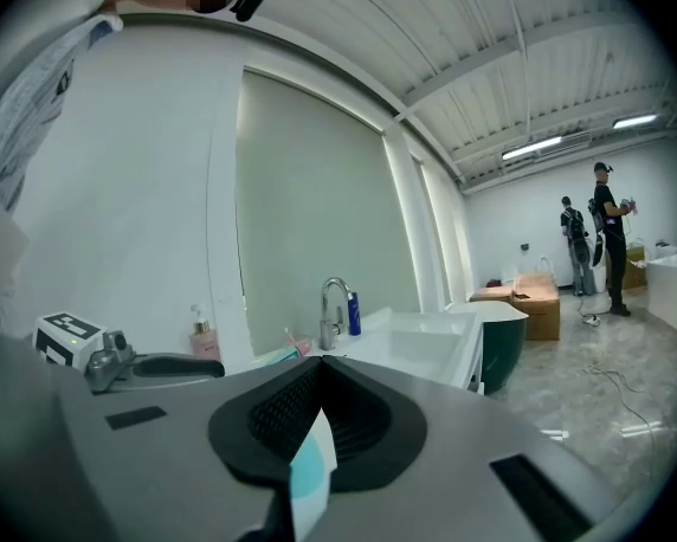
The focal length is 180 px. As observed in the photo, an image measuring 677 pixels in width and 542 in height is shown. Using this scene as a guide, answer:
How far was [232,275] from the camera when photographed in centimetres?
49.9

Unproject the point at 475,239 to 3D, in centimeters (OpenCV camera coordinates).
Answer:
(338.2, -75.3, 384.7)

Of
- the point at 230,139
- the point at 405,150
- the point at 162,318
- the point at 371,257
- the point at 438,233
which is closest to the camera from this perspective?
the point at 162,318

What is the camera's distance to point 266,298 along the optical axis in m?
0.720

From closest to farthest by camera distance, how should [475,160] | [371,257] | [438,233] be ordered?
[371,257] → [438,233] → [475,160]

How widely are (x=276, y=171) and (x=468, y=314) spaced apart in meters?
1.183

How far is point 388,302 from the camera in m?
1.320

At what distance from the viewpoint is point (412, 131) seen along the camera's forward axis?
215.0 centimetres

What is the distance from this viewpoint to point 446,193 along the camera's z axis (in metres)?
2.777

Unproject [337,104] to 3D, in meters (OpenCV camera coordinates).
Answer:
(0.025, -1.570, 1.322)

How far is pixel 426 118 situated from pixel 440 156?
3.905 feet

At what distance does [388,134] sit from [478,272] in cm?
384.2

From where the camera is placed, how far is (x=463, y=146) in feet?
8.579

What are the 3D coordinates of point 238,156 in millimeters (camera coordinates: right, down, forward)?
(-481, -562, 705)

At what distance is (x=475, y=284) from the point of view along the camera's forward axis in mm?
3186

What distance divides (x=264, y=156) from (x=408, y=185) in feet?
4.889

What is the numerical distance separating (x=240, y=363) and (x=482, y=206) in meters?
5.336

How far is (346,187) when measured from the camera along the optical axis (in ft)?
3.961

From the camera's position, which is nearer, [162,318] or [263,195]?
[162,318]

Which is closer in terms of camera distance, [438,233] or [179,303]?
[179,303]

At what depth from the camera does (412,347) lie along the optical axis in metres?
0.685

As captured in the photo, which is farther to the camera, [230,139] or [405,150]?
[405,150]

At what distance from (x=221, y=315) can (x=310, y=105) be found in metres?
1.628
